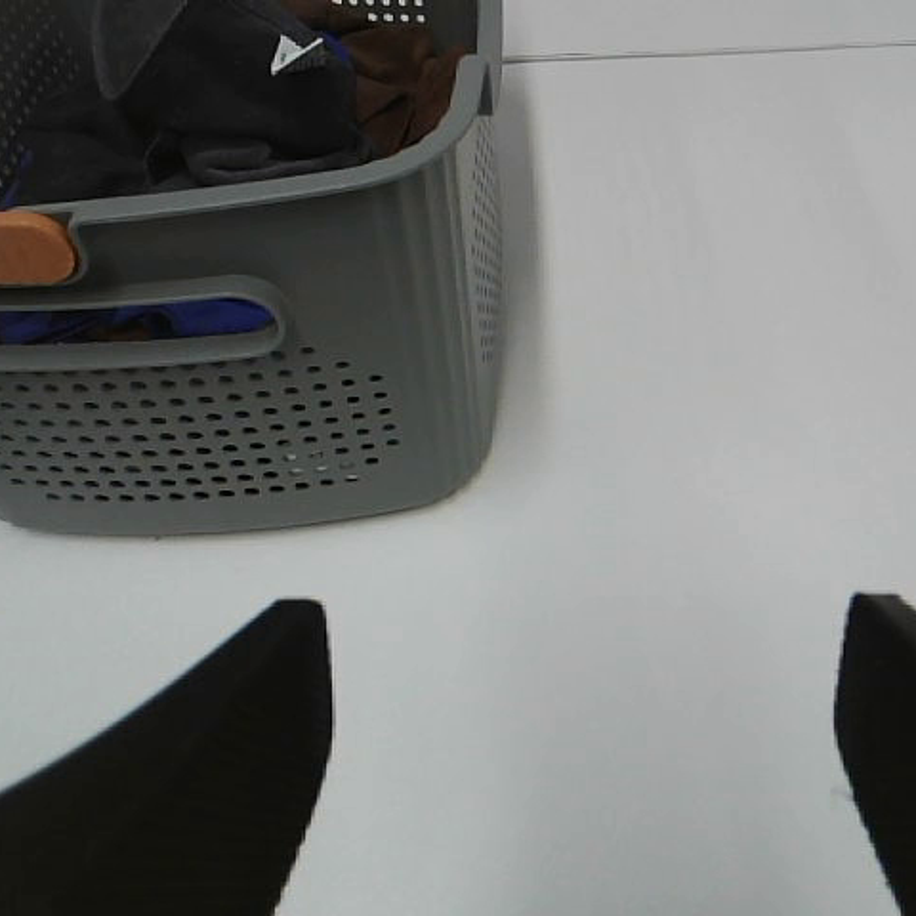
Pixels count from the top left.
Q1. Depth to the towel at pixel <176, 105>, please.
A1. 43 cm

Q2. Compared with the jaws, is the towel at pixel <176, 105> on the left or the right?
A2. left

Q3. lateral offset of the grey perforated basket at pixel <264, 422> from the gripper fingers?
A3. 12 cm to the left

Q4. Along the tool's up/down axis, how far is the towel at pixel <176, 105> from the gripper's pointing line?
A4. 5 cm up

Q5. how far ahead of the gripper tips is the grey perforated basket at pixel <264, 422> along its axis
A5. 24 cm

